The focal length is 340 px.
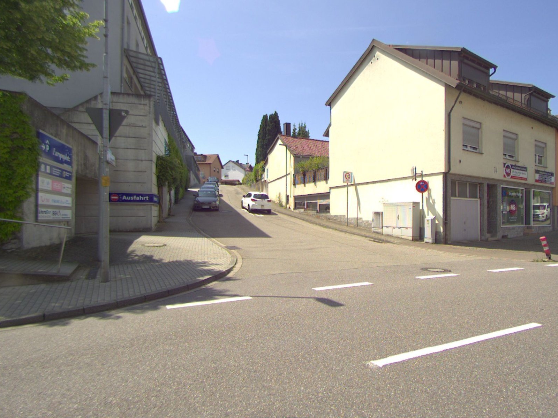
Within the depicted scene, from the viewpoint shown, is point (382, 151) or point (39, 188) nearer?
point (39, 188)

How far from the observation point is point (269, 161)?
35371mm

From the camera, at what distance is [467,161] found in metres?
16.4

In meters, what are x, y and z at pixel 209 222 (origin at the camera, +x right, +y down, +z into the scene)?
(-3.74, 0.73, 18.88)

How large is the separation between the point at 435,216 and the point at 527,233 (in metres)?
8.35

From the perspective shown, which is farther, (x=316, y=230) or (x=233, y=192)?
(x=233, y=192)

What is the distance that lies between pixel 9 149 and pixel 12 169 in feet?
1.56

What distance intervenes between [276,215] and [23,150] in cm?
1649

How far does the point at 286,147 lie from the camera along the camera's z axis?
29236mm

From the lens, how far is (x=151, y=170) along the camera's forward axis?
16.9 m

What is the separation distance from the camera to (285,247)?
12.6 metres

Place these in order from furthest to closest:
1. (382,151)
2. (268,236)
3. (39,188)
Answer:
(382,151), (268,236), (39,188)

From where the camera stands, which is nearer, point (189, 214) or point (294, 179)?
point (189, 214)

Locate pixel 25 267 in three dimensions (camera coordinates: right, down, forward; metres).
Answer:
(-5.32, 1.18, 7.46)

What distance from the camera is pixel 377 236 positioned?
54.3ft

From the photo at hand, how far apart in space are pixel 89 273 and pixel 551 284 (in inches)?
407

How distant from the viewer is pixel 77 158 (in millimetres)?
12437

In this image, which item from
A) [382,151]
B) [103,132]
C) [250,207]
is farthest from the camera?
[250,207]

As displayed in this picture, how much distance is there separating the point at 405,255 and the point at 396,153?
7410 mm

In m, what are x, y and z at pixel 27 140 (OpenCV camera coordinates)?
(-6.08, -1.61, 8.61)

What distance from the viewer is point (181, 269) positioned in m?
8.57

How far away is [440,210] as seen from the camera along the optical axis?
1536 centimetres

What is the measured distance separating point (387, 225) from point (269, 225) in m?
6.28
